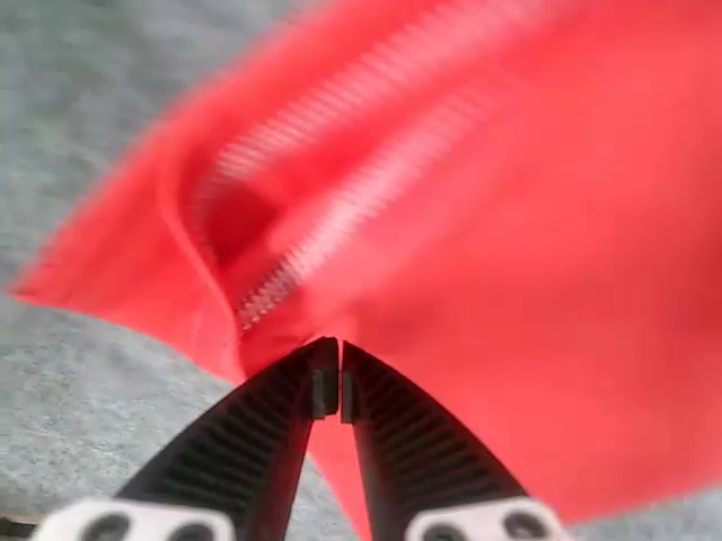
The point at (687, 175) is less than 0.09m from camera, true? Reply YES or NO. NO.
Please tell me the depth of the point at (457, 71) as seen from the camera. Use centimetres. The camera is 12.5cm from the point at (457, 71).
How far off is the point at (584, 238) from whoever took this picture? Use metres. It's roughly 0.138m from the lens.
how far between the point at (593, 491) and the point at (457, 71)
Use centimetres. 14.9cm or so.
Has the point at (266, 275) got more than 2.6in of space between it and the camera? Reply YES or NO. YES.
